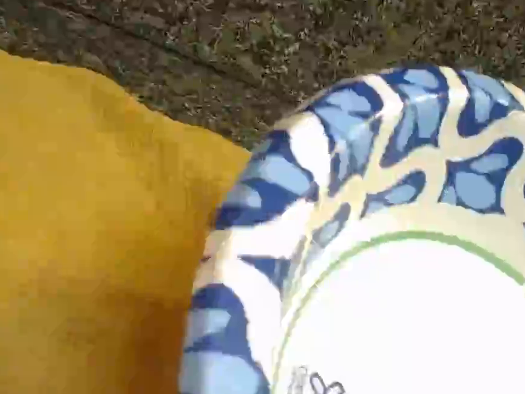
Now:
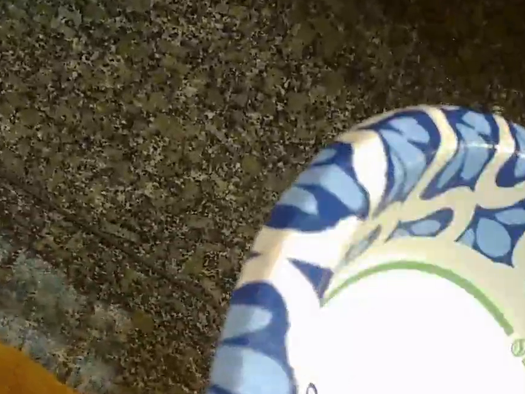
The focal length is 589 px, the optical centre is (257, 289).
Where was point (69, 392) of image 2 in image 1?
[145, 108]
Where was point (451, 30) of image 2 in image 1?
out of view
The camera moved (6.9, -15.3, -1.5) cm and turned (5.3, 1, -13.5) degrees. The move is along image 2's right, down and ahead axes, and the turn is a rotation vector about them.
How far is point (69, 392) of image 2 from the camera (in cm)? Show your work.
Same point in image 1: (145, 108)
Lens distortion: small
Without the rotation = (145, 108) rotated by (-5.3, -1, 13.5) degrees = (175, 144)
Parallax in y = 144 - 392 = -248 px
Pixels from centre = 144 - 289 = -145 px
Depth = (focal length * move down - pixels from centre * move ahead) / parallax = (589 * (-15.3) - (-145) * (-1.5)) / (-248) = (-9011.7 - 217.5) / (-248) = -9229.2 / (-248) = 37.2 cm
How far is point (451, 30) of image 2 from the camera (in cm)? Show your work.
Same point in image 1: out of view, so can't triangulate
Depth by eye ≈ 45.0 cm
